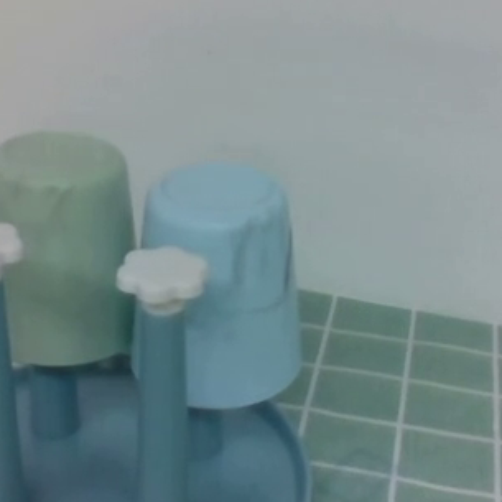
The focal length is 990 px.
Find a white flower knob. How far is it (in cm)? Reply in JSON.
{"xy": [167, 277], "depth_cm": 29.9}
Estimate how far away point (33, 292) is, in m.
0.34
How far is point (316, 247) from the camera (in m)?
0.49
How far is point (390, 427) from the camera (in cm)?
41.4
